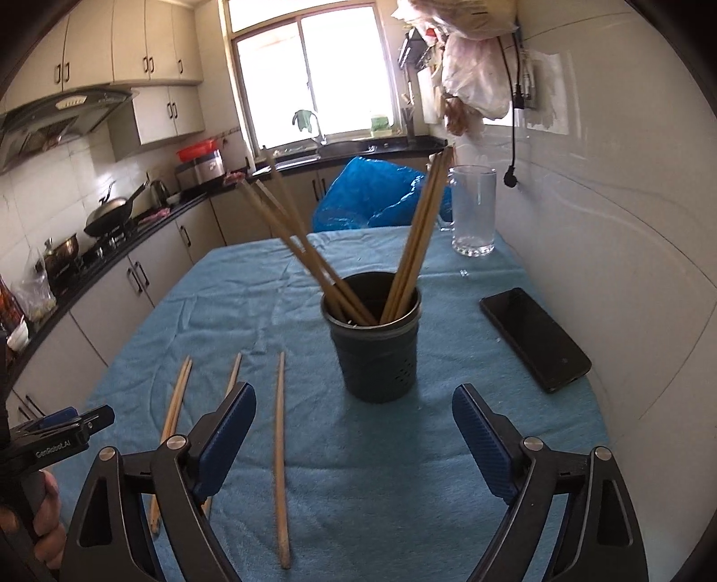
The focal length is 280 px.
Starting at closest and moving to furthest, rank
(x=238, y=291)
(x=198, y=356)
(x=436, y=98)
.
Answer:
1. (x=198, y=356)
2. (x=238, y=291)
3. (x=436, y=98)

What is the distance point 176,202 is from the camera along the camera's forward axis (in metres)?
1.437

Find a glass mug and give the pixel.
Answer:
(472,210)

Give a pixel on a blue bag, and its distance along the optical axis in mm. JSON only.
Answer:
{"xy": [371, 197], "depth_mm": 802}

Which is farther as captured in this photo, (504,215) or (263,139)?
(263,139)

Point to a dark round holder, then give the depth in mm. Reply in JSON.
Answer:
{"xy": [374, 340], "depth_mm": 198}

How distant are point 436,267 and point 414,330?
9.66 inches

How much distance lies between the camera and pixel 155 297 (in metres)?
1.074

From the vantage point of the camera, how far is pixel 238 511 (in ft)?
0.569

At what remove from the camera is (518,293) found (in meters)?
0.334

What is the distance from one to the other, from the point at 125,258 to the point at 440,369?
1.276 metres

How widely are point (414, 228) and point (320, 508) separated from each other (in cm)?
24.5

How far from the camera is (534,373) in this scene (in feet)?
0.779

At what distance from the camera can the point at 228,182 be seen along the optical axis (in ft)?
4.918

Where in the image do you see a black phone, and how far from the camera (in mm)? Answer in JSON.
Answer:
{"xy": [533, 337], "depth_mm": 270}

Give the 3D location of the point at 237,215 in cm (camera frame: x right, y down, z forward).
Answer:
(-72.9, -59.8, 155.2)

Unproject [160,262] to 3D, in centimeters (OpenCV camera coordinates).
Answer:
(-95.8, -23.6, 110.5)

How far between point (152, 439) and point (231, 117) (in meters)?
2.244

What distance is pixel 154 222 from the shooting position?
1.083 m

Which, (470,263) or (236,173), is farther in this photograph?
(236,173)

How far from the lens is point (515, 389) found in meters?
0.235
